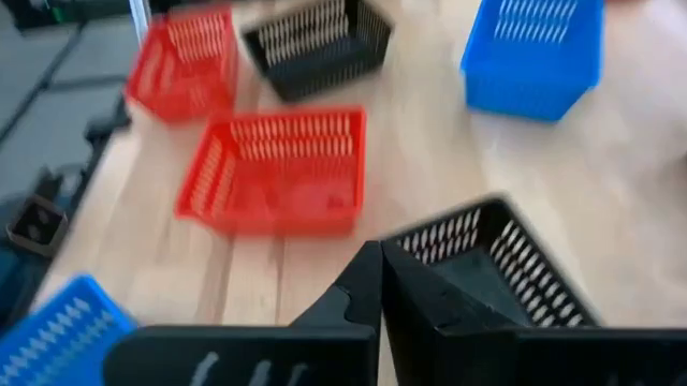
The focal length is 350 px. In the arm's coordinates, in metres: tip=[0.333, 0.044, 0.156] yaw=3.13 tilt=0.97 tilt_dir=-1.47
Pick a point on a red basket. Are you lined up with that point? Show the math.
Red basket: at (275, 177)
Spot straight below the gripper: (399, 353)
Gap right in the picture ~ -0.108 m
Gap up in the picture ~ 0.166 m
Picture right, in the arm's axes = (cos(yaw), sin(yaw)) = (cos(3.13), sin(3.13)) = (-1.000, 0.012)
Picture up, in the arm's axes = (-sin(yaw), cos(yaw)) = (-0.012, -1.000)
Move = gap right * picture right + gap up * picture up = -0.108 * (-1.000, 0.012) + 0.166 * (-0.012, -1.000) = (0.106, -0.167) m
New position = tip + move = (0.333, 0.044) + (0.106, -0.167) = (0.439, -0.123) m
Distance to move = sqrt(0.106**2 + (-0.167)**2) = 0.198 m
Lined up (within 0.02 m)? 0.198 >= 0.02, so no
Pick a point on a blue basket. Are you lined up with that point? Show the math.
Blue basket: at (530, 63)
Spot straight below the gripper: (399, 353)
Gap right in the picture ~ 0.175 m
Gap up in the picture ~ 0.296 m
Picture right, in the arm's axes = (cos(yaw), sin(yaw)) = (cos(3.13), sin(3.13)) = (-1.000, 0.012)
Picture up, in the arm's axes = (-sin(yaw), cos(yaw)) = (-0.012, -1.000)
Move = gap right * picture right + gap up * picture up = 0.175 * (-1.000, 0.012) + 0.296 * (-0.012, -1.000) = (-0.179, -0.294) m
New position = tip + move = (0.333, 0.044) + (-0.179, -0.294) = (0.154, -0.250) m
Distance to move = sqrt((-0.179)**2 + (-0.294)**2) = 0.344 m
Lined up (within 0.02 m)? 0.344 >= 0.02, so no
